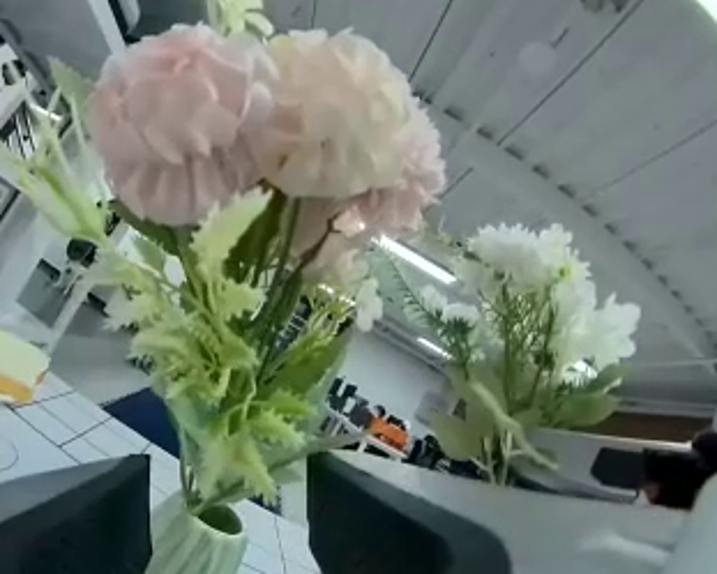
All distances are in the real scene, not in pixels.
line length the point at x=485, y=386 to the point at x=508, y=197: 111.7 inches.
the point at x=464, y=54 depth value: 73.5 inches.
the point at x=471, y=427 vs the point at x=462, y=208 nearer: The point at x=471, y=427.
lens-to-point at x=26, y=26 distance: 22.7 inches.
